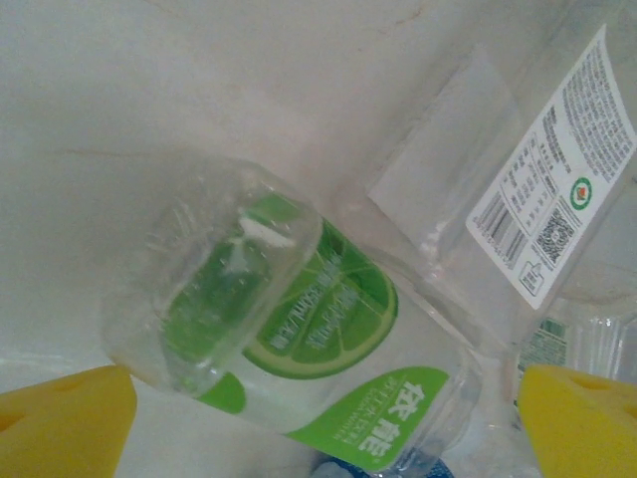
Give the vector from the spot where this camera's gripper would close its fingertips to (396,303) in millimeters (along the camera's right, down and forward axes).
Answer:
(22, -16, 23)

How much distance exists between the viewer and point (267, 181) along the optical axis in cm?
13.9

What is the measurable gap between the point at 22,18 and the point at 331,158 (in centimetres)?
9.8

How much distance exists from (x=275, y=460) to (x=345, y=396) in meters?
0.09

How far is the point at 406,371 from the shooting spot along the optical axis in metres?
0.12

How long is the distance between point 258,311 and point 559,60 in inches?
4.85

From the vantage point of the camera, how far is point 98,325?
123 mm

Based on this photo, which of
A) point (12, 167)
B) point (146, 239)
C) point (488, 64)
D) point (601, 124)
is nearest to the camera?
point (12, 167)

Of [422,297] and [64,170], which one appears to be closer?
[64,170]

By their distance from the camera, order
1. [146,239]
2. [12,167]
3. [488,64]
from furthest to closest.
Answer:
[488,64]
[146,239]
[12,167]

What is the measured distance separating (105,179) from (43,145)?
1.7cm

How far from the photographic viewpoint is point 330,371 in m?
0.10

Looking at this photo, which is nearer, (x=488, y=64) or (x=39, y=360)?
(x=39, y=360)

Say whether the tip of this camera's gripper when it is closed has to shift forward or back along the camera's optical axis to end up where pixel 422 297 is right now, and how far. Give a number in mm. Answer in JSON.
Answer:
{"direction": "forward", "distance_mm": 41}

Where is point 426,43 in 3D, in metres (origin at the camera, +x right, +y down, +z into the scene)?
(0.044, -0.079, 0.158)

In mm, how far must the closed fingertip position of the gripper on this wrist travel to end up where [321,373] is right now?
8

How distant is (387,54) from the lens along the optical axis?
0.15 metres

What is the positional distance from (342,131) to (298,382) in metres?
0.09

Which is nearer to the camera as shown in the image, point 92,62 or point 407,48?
point 92,62

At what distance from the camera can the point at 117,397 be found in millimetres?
87

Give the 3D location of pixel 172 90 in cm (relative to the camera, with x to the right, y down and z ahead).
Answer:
(-4.4, -4.5, 11.7)

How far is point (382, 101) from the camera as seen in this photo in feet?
0.51

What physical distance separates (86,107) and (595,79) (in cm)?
16.5

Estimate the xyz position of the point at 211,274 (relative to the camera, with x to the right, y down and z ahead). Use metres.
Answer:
(-0.025, 0.008, 0.092)

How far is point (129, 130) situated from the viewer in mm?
114

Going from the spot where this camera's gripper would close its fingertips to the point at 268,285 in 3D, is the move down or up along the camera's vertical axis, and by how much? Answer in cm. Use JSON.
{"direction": "up", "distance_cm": 2.4}

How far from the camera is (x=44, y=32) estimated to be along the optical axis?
100 mm
